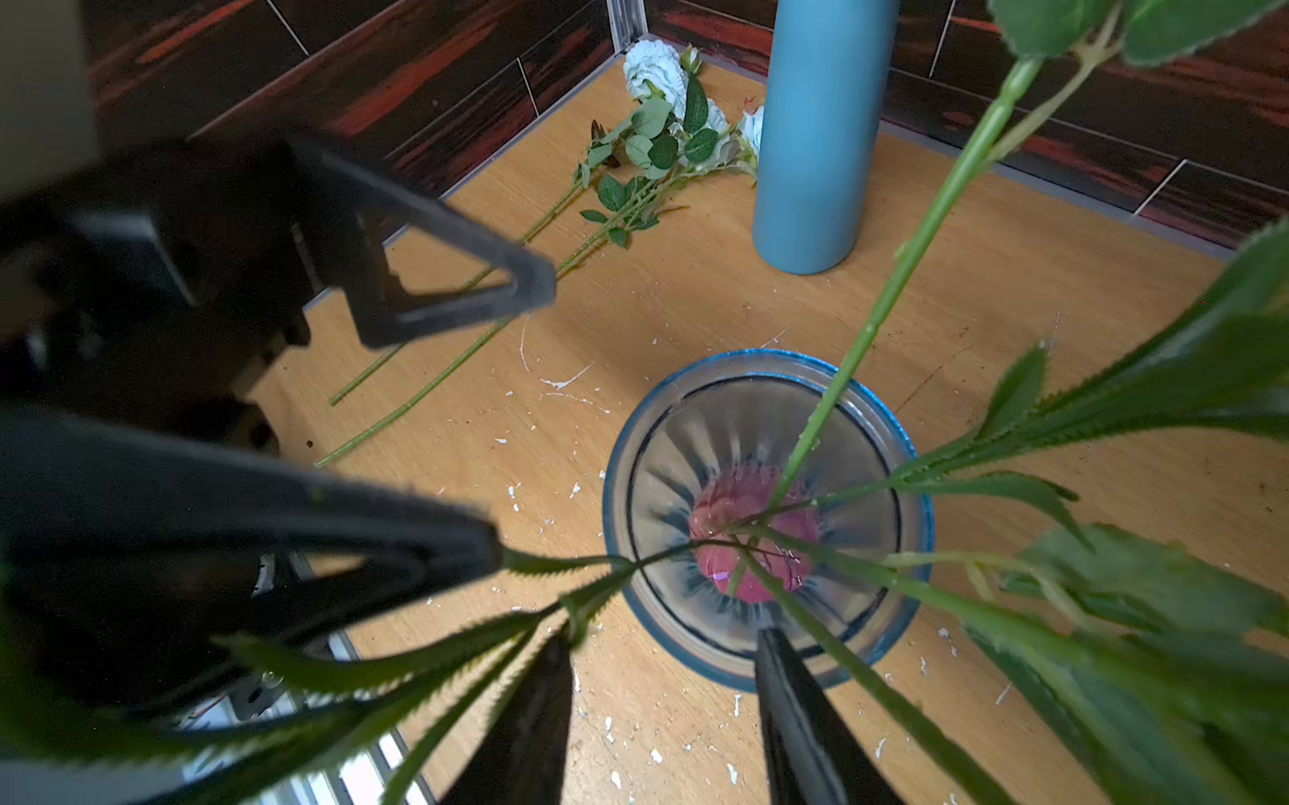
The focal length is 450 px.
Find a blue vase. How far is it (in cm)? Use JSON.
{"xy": [830, 57], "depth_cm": 29.7}
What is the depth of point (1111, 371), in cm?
9.9
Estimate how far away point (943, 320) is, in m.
0.398
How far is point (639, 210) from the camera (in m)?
0.500
